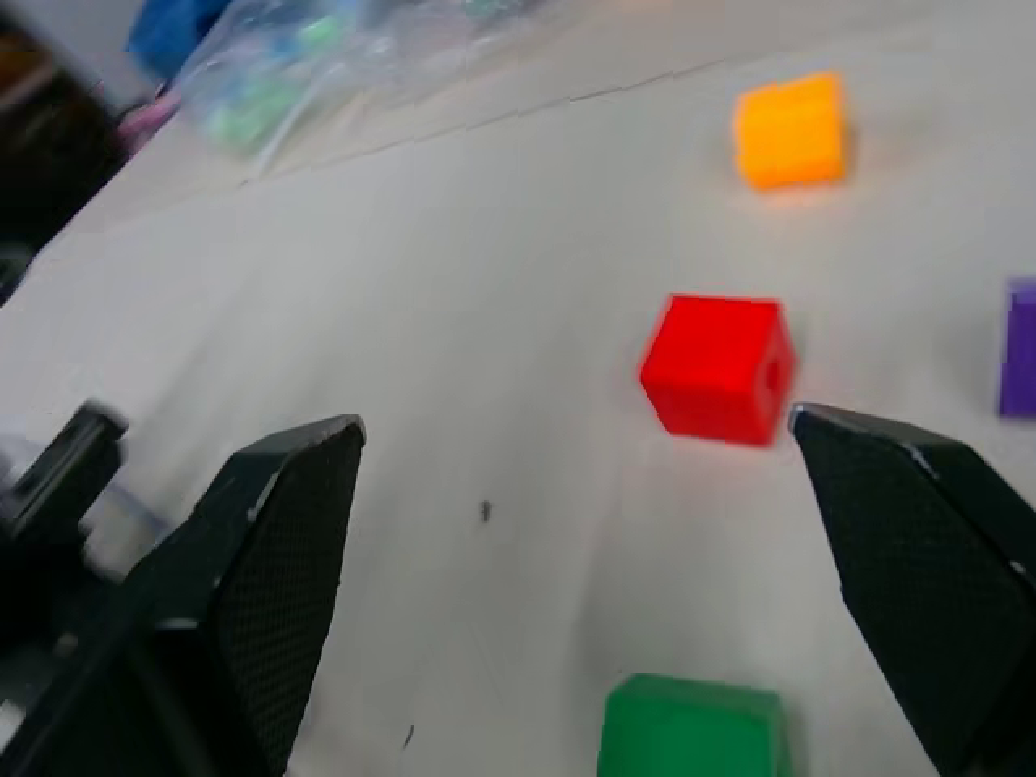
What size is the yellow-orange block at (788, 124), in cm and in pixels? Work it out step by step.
Actual size ≈ 3.3 cm
Endpoints: (784, 82), (795, 182)
Size in pixels = √((795 − 784)² + (182 − 82)²) = 101 px
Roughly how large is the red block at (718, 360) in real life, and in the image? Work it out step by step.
Actual size ≈ 3.7 cm
Endpoints: (710, 437), (725, 300)
Size in pixels = √((725 − 710)² + (437 − 300)²) = 138 px
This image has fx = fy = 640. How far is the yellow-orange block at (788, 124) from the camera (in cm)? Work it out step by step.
Depth = focal length × actual size / size in pixels = 640 × 3.3 / 101 = 20.9 cm
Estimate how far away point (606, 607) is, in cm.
16.0
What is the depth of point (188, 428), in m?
0.323
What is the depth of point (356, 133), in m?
0.467
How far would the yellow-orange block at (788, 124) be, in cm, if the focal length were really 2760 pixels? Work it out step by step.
Depth = focal length × actual size / size in pixels = 2760 × 3.3 / 101 = 90.2 cm
